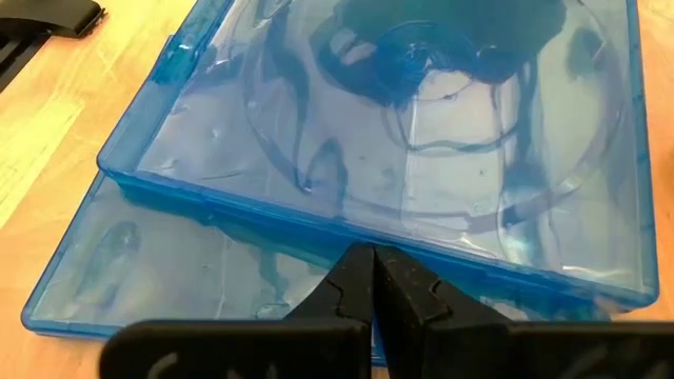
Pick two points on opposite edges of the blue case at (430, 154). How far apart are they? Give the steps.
Real size ≈ 21.5 cm
Edge pixels: (100, 154), (648, 154)
Size in the image = 648 - 100 = 548 px
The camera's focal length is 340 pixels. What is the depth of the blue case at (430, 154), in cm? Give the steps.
Depth = focal length * real size / size in the image = 340 * 21.5 / 548 = 13.3 cm
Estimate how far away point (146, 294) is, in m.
0.106
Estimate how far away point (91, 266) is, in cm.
10.8
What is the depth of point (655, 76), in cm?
16.6
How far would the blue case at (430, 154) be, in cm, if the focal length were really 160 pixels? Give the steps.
Depth = focal length * real size / size in the image = 160 * 21.5 / 548 = 6.3 cm
